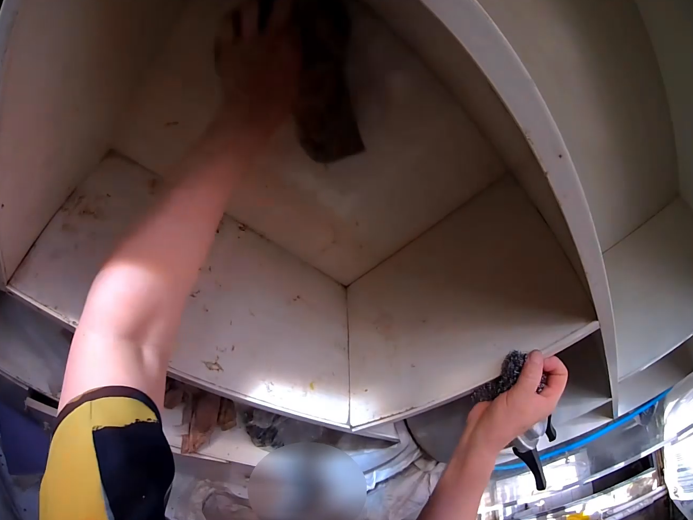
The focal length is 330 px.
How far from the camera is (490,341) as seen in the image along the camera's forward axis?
13.34 inches

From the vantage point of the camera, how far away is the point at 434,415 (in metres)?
0.433

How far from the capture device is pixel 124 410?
14.3cm

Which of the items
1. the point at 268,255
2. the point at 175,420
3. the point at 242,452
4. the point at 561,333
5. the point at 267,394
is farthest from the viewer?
the point at 242,452

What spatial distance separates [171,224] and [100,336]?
0.316 ft

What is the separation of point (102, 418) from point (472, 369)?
35.1 centimetres

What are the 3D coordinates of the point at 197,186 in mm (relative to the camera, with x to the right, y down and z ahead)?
(-117, -60, 237)

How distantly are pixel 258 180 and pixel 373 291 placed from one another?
254 mm

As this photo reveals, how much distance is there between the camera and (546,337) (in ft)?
0.932

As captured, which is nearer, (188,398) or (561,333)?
(561,333)

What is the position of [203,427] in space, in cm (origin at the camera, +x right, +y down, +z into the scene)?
(-28.9, 34.1, 56.0)

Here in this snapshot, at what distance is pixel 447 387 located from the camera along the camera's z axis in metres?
0.347

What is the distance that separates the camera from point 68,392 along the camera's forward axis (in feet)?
0.446

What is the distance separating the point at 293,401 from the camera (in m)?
0.378

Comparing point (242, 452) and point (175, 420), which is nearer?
point (175, 420)

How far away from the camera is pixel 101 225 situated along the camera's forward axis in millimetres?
303

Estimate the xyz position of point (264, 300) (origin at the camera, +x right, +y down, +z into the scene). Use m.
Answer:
(-0.113, 0.055, 0.441)

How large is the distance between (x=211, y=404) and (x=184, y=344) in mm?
368

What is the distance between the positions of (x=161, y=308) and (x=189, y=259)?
0.046 metres

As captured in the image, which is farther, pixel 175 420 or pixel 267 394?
pixel 175 420

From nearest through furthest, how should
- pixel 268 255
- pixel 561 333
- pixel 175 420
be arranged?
pixel 561 333
pixel 268 255
pixel 175 420

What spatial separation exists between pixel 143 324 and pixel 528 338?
359 mm

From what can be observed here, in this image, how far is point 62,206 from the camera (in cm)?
27.4
